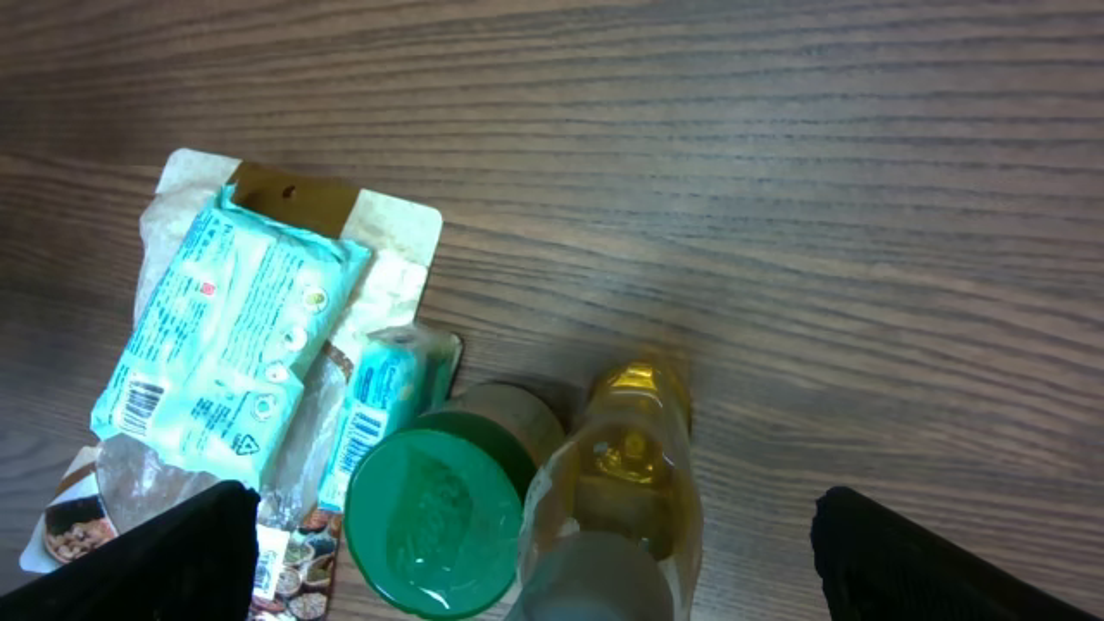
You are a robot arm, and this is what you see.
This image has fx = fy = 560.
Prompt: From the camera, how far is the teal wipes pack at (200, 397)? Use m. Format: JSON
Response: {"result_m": 0.244}

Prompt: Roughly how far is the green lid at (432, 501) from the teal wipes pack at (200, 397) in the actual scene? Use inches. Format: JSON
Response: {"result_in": 5.2}

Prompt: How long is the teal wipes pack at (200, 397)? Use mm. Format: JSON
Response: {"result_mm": 121}

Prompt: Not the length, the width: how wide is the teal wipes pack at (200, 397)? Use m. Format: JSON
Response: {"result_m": 0.073}

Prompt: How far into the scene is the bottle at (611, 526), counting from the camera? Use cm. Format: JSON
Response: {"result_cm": 11.5}

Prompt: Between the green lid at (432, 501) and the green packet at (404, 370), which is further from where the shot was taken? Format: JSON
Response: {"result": "green packet"}

